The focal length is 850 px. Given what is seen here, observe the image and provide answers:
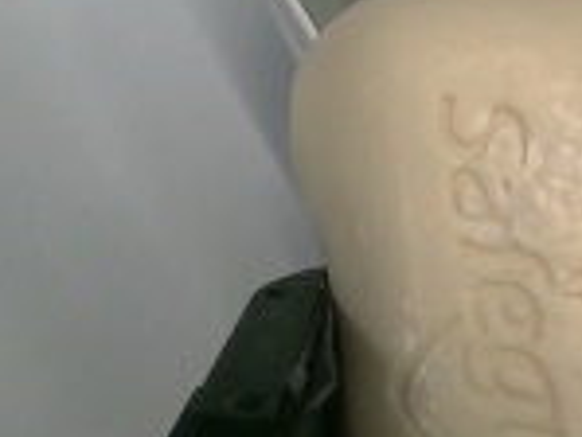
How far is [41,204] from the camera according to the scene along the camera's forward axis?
20.6cm

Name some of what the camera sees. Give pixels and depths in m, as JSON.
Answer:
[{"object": "cream soap bar", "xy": [521, 388], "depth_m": 0.069}]

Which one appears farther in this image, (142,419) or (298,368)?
(142,419)

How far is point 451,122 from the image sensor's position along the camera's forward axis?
71 millimetres

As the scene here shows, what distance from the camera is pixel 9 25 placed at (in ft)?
0.71

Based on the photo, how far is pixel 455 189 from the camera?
71mm

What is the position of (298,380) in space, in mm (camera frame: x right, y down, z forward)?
(1, 14, 74)

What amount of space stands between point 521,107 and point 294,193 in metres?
0.13

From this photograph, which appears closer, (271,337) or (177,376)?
(271,337)

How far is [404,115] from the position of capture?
0.07 metres

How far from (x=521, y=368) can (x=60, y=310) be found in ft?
0.49

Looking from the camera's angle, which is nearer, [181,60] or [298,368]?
[298,368]

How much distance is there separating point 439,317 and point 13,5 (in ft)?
0.57

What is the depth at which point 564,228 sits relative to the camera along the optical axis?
0.07 meters

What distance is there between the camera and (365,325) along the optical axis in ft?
0.25

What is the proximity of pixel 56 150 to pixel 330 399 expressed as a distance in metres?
0.15

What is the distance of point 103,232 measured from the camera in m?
0.20

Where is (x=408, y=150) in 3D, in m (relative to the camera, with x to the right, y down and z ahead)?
(0.010, -0.006, 0.072)
